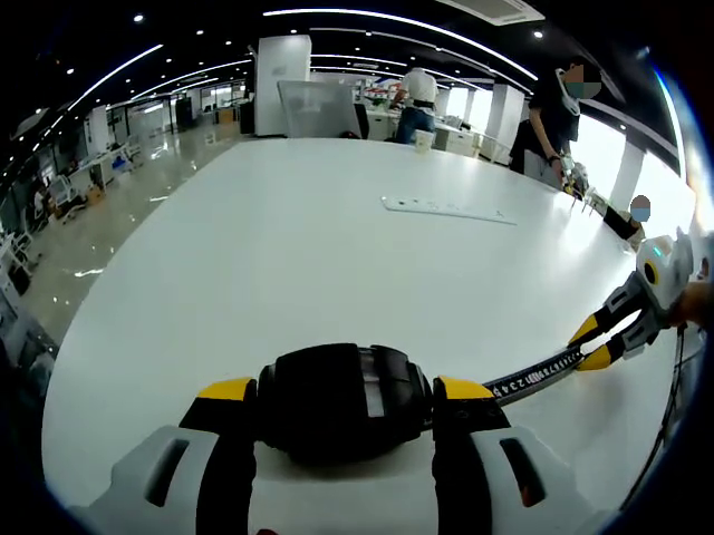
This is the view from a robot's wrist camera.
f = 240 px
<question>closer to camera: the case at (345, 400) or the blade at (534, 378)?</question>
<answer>Measured from the camera, the closer of the case at (345, 400) and the blade at (534, 378) is the case.</answer>
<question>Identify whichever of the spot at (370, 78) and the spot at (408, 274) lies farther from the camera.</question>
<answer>Of the pair the spot at (370, 78) and the spot at (408, 274), the one farther out is the spot at (370, 78).</answer>
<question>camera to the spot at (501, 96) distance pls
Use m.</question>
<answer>The spot at (501, 96) is at a depth of 3.82 m.</answer>
